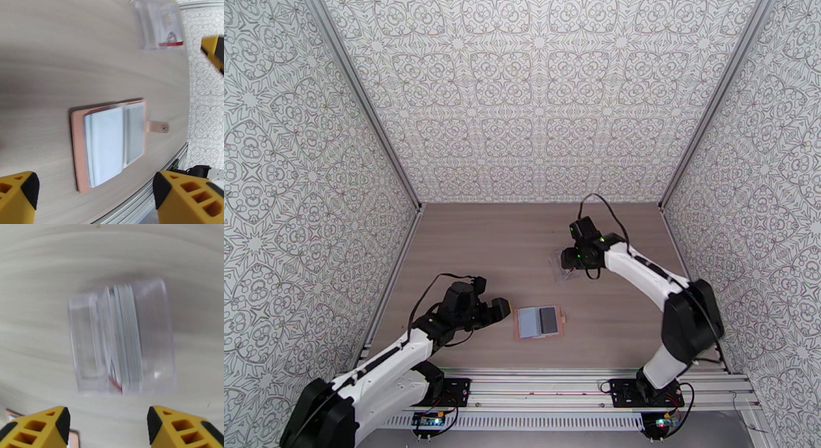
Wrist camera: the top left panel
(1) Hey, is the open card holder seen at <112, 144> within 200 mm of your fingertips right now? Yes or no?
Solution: Yes.
